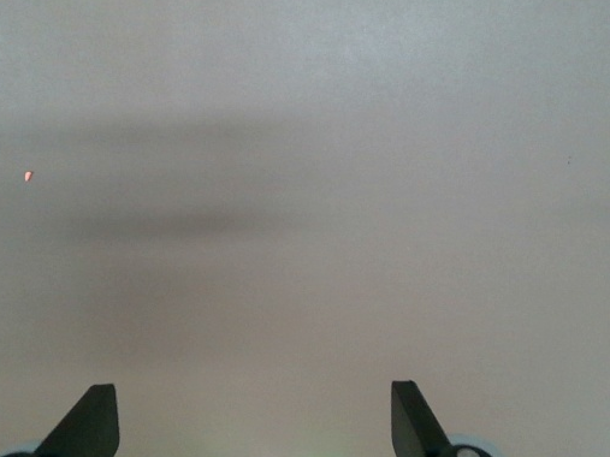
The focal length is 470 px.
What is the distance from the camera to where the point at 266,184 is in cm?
56.1

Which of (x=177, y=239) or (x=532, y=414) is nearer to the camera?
(x=177, y=239)

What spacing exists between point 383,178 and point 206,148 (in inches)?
8.41

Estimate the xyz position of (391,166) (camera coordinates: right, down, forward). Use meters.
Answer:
(0.103, -0.074, 0.559)

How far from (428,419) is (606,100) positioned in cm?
55.7

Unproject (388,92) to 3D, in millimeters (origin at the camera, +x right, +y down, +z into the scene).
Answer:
(94, -156, 530)

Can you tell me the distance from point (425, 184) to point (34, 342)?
0.557m

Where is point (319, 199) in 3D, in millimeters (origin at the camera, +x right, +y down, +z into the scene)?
(17, -36, 568)

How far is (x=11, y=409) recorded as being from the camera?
65.3cm

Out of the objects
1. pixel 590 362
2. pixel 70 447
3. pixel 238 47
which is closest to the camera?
pixel 70 447

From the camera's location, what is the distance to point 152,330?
61.8 cm

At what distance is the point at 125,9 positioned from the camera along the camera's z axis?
0.493 meters

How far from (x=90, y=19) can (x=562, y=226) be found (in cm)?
60.8

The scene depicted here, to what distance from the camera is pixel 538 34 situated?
51.6cm

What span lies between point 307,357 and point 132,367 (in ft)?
0.792

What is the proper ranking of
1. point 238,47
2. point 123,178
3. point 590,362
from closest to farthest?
point 238,47 < point 123,178 < point 590,362

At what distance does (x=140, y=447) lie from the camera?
0.680 meters

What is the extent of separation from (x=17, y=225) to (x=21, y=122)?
0.429ft

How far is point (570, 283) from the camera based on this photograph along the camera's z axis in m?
0.614

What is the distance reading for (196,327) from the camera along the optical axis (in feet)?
2.032

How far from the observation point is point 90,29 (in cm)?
49.8

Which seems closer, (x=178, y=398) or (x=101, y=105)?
(x=101, y=105)

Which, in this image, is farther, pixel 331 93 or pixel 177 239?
pixel 177 239
